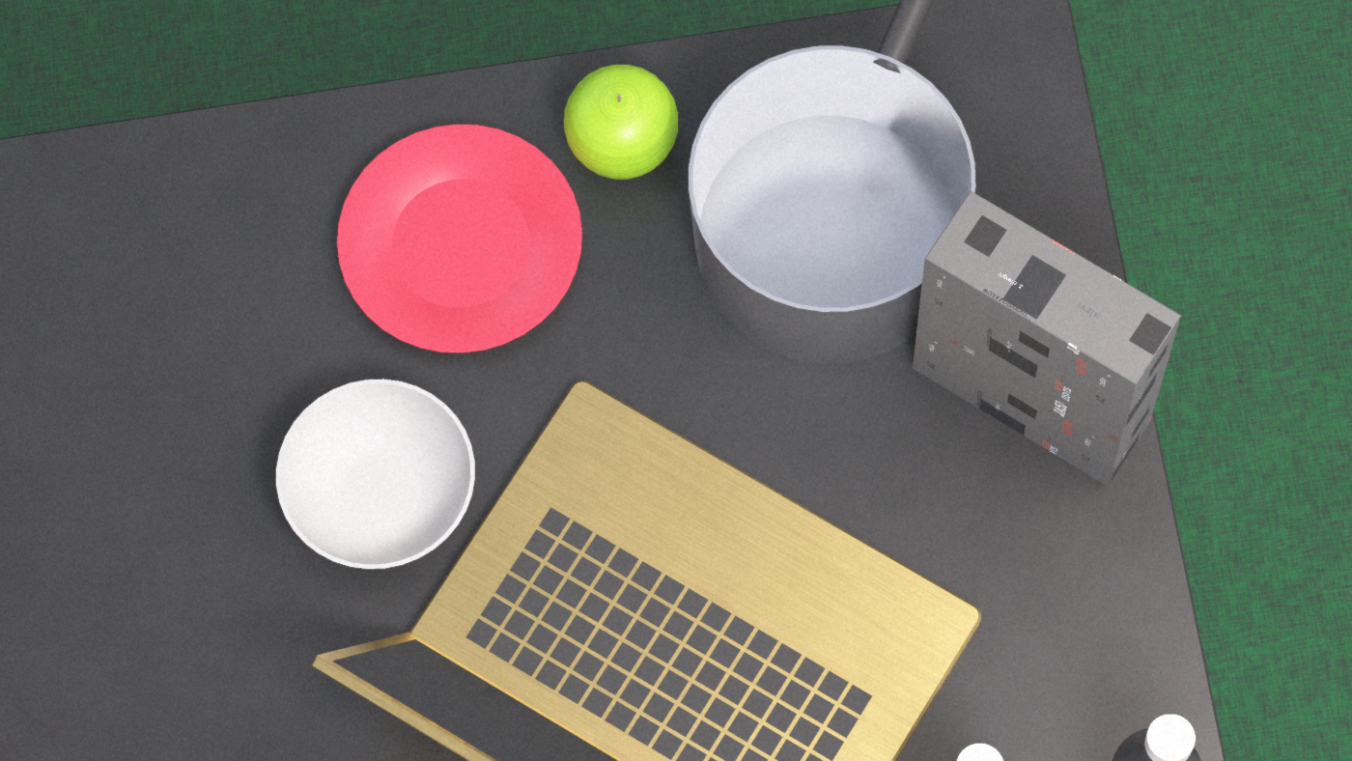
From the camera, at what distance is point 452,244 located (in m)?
2.853

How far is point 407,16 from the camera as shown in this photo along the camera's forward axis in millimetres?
3778

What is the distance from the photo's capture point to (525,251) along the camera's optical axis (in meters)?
2.850

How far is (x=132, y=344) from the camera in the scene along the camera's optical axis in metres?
2.837

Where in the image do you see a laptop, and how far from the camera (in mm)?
(661,616), 2749 mm

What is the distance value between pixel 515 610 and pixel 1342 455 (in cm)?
112.8

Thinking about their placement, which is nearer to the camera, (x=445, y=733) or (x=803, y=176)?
(x=445, y=733)

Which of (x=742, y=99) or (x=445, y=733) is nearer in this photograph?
(x=445, y=733)

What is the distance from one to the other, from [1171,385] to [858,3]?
481 mm

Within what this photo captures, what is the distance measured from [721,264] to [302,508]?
0.342 m

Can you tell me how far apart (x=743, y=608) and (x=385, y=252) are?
373 mm

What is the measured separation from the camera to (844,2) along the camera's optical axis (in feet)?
12.380

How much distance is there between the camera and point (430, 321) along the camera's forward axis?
2827 millimetres

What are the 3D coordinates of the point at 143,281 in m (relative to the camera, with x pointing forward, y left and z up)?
(2.853, 0.385, 0.072)

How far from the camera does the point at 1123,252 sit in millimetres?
3683

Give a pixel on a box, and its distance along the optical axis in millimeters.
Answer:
(1041, 338), 2610 millimeters

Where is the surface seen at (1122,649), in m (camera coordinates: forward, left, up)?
(2.748, -0.311, -0.187)

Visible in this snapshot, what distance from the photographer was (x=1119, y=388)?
2.604m

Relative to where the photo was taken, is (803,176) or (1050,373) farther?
(803,176)
